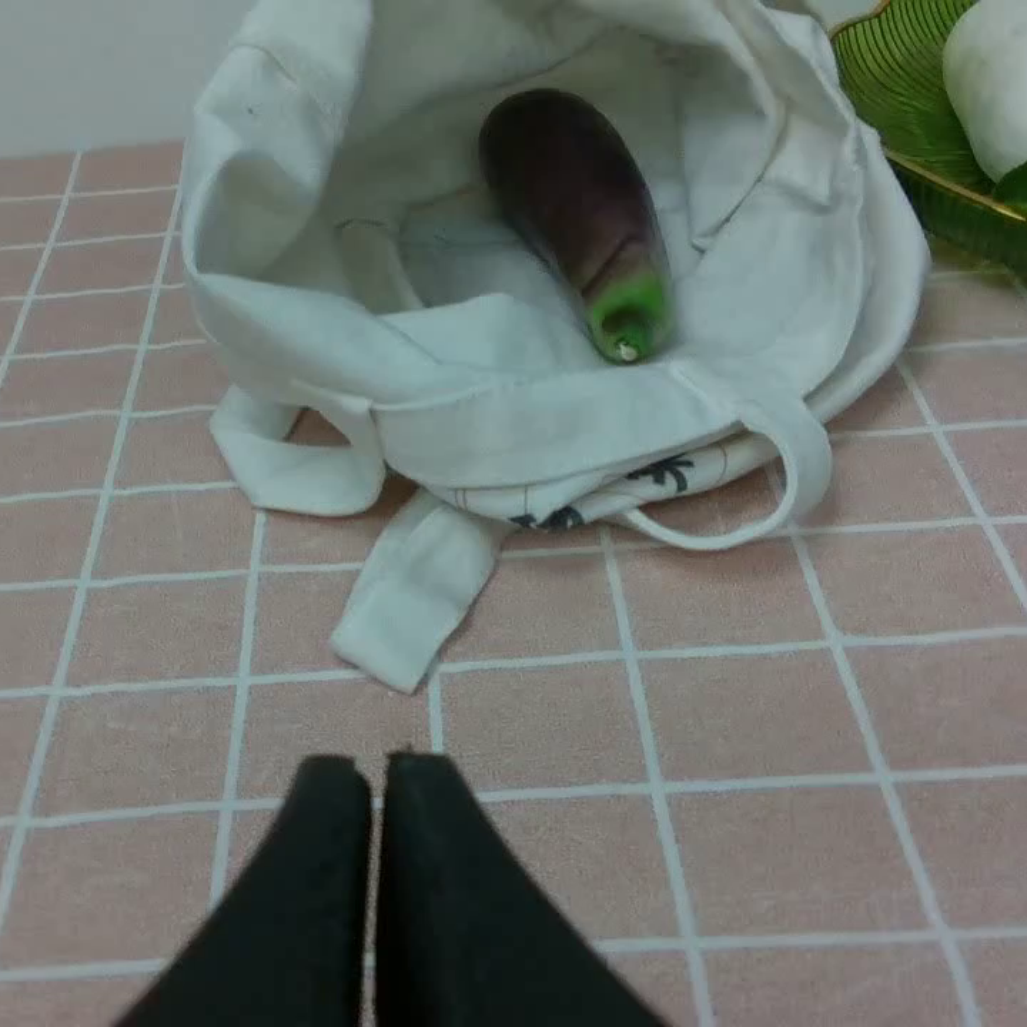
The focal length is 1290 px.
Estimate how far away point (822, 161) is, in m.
0.362
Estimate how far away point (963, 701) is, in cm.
28.2
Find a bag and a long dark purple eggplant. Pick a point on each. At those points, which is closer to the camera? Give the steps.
Bag: at (465, 404), depth ≈ 29.0 cm
Long dark purple eggplant: at (561, 169), depth ≈ 40.1 cm
Depths: 29.0 < 40.1
Closer: bag
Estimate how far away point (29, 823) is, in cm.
28.3
